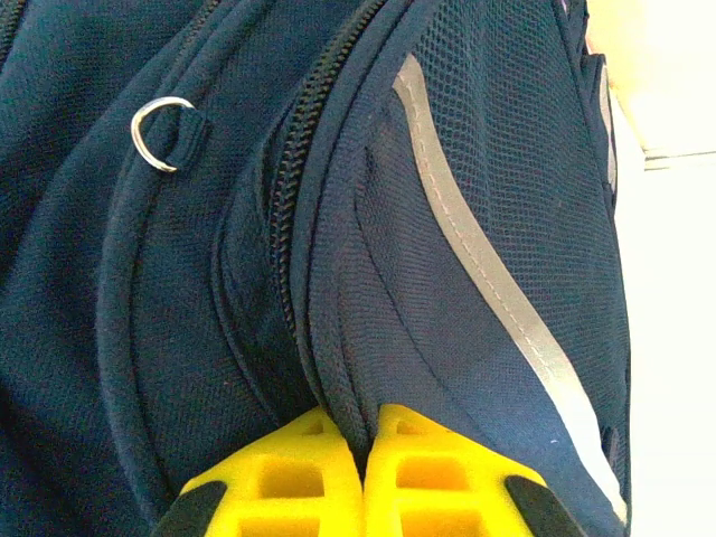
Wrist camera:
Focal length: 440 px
If I'm looking through this camera, how far away is the surface at [189, 395], in millimeters? Answer in JSON. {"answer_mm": 89}
Compute the depth of the surface at [442, 430] in camera coordinates. (in millimeters) Answer in JSON. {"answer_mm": 79}
What depth does the camera see the surface at [162, 255] at, in millimeters? Answer in JSON. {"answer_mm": 90}
